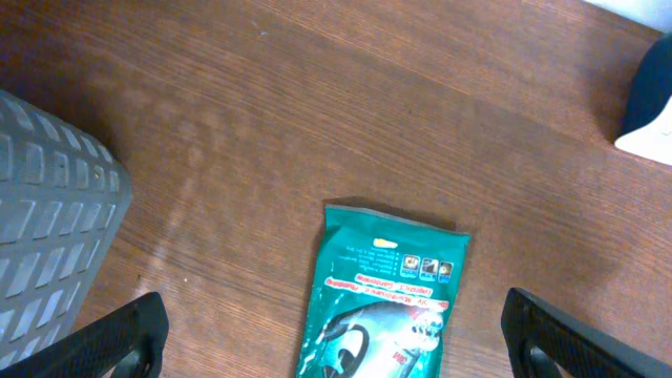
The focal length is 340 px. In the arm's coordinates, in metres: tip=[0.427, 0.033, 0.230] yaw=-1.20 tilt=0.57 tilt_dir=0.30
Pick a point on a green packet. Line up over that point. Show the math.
Green packet: at (391, 258)
Where the gripper would land: (324, 251)
Gap right in the picture ≈ 0.062 m
Gap up in the picture ≈ -0.005 m
Picture right, in the arm's axes = (cos(yaw), sin(yaw)) = (cos(-1.20), sin(-1.20)) = (0.362, -0.932)
Picture up, in the arm's axes = (-sin(yaw), cos(yaw)) = (0.932, 0.362)
Move = gap right × picture right + gap up × picture up = 0.062 × (0.362, -0.932) + (-0.005) × (0.932, 0.362) = (0.018, -0.060) m
Goal = tip + move = (0.427, 0.033) + (0.018, -0.060) = (0.445, -0.027) m
Distance to move = √(0.018² + (-0.060)²) = 0.063 m
Lined up before the move (within 0.02 m)? 0.063 ≥ 0.02, so no
